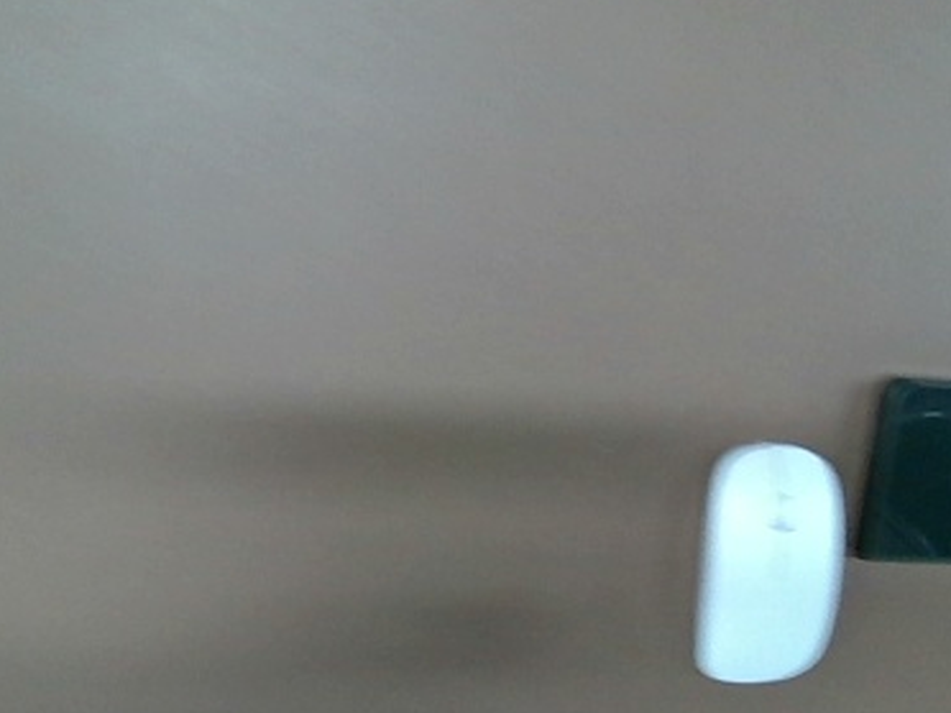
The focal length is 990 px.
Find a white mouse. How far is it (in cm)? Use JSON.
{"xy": [773, 537], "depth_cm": 42.2}
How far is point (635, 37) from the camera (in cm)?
38.8
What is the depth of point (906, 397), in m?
0.426
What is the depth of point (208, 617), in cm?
42.8
